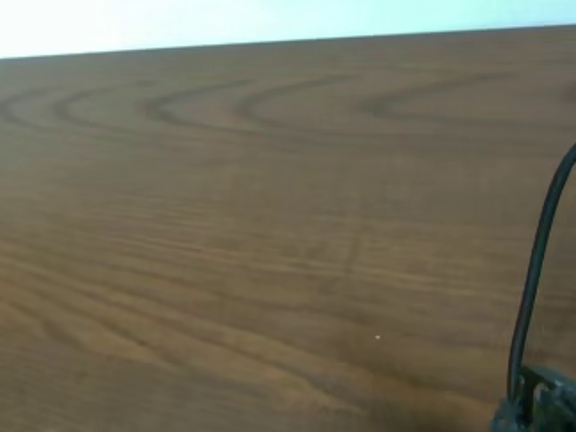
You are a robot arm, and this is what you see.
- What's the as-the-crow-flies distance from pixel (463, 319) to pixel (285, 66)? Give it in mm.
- About 291 mm, straight-line.
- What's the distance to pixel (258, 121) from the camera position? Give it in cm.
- About 46.2 cm from the camera.
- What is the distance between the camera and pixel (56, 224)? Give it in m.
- 0.415 m, roughly.
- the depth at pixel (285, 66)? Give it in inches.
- Pixel (285, 66) sits about 20.3 in away.
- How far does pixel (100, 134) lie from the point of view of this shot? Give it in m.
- About 0.492 m from the camera.
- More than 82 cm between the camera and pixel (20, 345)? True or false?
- false
